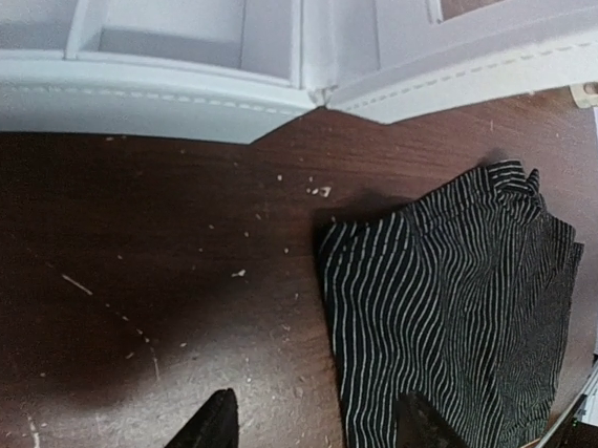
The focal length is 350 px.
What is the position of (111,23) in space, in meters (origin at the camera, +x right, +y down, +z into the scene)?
(-0.070, -0.073, 0.104)

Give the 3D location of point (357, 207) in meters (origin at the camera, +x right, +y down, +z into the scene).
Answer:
(0.027, -0.008, 0.164)

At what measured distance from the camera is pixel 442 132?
7.78 inches

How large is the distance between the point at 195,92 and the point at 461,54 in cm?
6.2

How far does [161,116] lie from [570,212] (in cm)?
42.5

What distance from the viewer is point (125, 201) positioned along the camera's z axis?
113 millimetres

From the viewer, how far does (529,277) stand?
0.25 meters

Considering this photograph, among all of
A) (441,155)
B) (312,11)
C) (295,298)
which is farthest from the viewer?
(441,155)

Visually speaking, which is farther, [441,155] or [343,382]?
[441,155]

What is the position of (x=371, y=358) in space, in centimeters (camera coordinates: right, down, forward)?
(3.5, 6.6, 16.1)

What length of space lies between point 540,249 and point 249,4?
0.972 ft

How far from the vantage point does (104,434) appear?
104 millimetres

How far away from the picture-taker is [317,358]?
152mm

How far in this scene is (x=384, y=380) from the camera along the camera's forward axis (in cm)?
16.7

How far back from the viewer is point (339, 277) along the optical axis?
0.15 meters

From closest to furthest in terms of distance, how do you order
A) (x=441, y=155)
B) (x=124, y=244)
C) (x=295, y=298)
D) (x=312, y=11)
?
1. (x=312, y=11)
2. (x=124, y=244)
3. (x=295, y=298)
4. (x=441, y=155)

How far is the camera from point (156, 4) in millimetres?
111

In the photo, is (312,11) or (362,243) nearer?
(312,11)

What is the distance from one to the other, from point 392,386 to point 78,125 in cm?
18.7

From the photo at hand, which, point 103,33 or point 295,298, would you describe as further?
point 295,298

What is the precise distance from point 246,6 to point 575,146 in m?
0.44

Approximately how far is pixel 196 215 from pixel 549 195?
1.083 ft

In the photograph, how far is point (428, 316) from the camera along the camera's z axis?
7.02 inches
